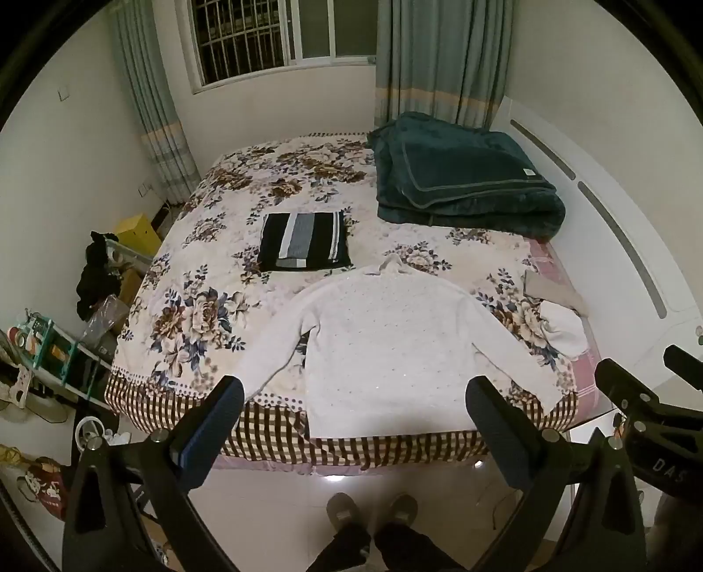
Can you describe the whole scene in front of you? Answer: I'm looking down at a bed with a floral cover, where a white long-sleeved top is spread out near a folded striped black, grey and white item and a folded dark green blanket. Behind the bed is a window with blue-green curtains, and assorted belongings are piled along the left wall. Black gripper parts show at the edges, and someone's feet are on the tiled floor below.
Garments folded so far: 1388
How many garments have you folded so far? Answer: 1388 garments
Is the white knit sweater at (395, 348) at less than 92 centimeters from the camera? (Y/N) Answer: Y
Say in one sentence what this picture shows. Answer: It shows a bedroom where a white long-sleeved top is laid out flat on a bed with a floral cover.
